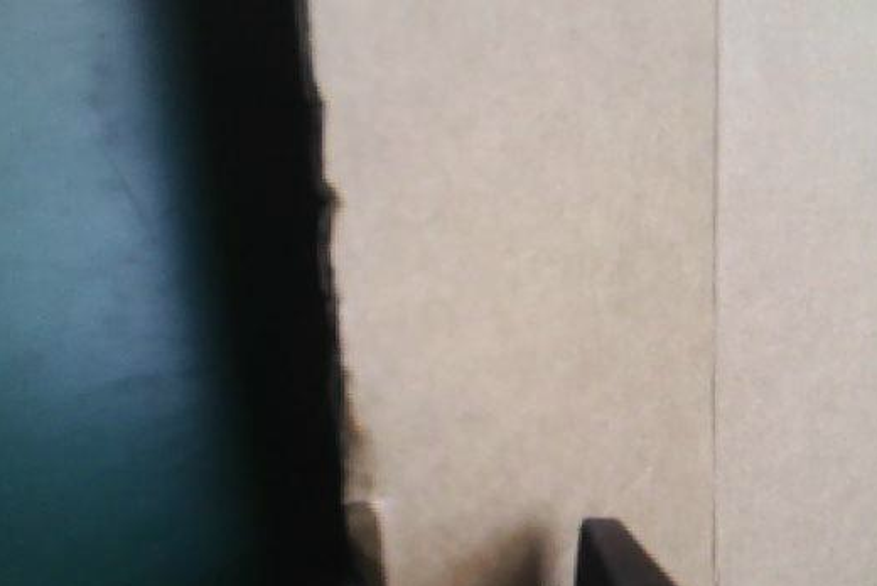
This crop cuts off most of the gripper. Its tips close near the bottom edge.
The gripper should point straight at the box near (x=516, y=255). How far must it move in each in-plane direction? (Unit: inches) Use signs: + is right and up.
=> [0.2, 1.7]
How much more forward travel do the fingers need to be level with the box near (x=516, y=255)? (Unit: inches)
=> 0.8
